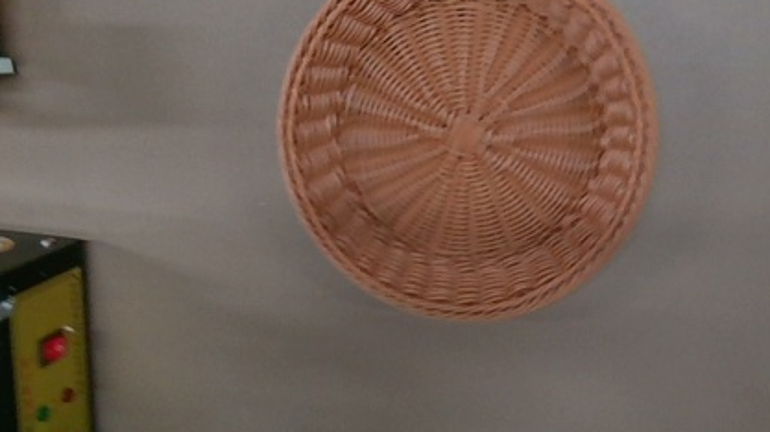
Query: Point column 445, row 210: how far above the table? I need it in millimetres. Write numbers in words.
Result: Fifteen millimetres
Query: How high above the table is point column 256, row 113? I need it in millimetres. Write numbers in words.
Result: Zero millimetres
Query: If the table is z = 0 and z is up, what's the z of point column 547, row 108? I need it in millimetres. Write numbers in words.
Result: Seventeen millimetres
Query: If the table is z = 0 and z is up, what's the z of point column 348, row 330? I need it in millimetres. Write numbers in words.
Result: Zero millimetres
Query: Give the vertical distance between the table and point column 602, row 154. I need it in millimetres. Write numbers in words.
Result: Twenty-two millimetres
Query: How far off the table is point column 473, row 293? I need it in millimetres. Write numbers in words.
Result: Forty-one millimetres
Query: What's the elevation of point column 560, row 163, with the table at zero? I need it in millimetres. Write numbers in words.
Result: Seventeen millimetres
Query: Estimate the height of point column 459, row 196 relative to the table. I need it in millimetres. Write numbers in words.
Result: Fifteen millimetres
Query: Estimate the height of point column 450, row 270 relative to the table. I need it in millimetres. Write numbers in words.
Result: Twenty-four millimetres
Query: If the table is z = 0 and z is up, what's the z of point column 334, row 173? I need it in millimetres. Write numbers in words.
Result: Twenty-two millimetres
